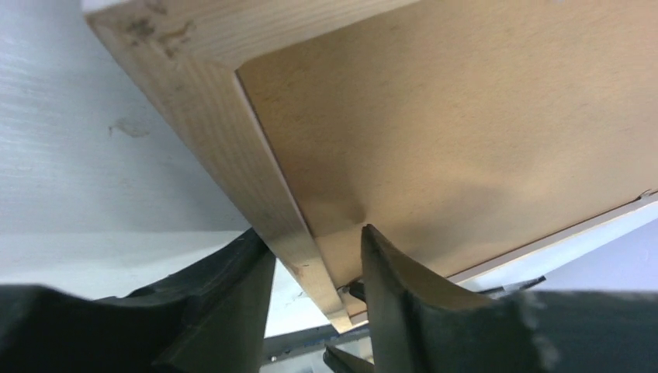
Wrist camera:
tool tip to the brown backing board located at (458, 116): 0.074 metres
